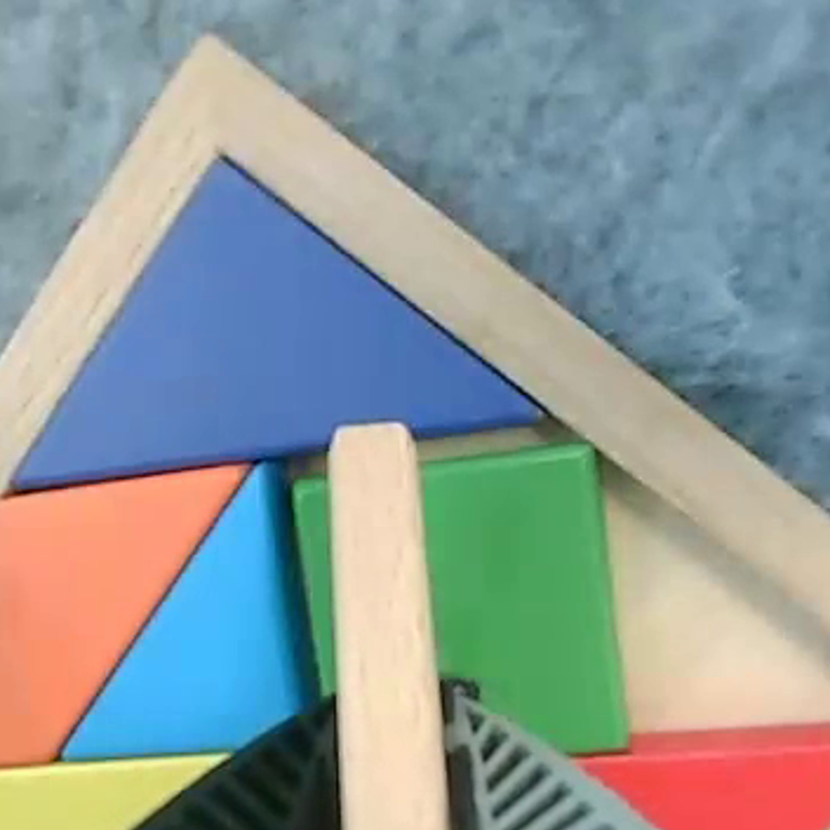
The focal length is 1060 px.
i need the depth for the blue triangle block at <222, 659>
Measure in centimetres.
Depth: 13.1 centimetres.

